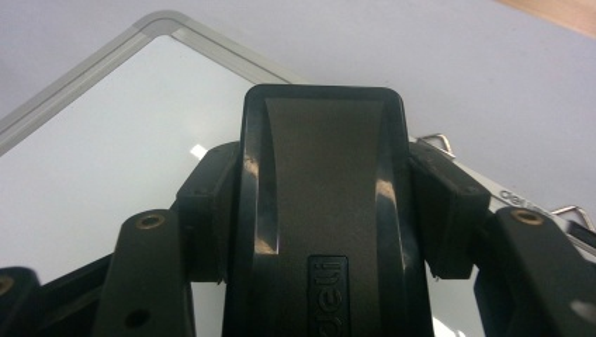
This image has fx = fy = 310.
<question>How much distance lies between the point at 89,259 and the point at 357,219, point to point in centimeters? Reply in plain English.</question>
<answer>Roughly 11.5 centimeters.</answer>
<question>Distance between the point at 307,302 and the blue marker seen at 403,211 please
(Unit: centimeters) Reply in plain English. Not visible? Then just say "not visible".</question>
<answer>not visible</answer>
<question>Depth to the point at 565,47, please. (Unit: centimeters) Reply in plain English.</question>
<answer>That's 19.1 centimeters.</answer>
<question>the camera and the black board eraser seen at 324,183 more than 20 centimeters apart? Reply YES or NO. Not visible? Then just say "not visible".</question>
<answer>NO</answer>
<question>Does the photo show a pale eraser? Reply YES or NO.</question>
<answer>NO</answer>
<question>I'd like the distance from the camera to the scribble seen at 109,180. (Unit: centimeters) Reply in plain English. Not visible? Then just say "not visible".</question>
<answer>not visible</answer>
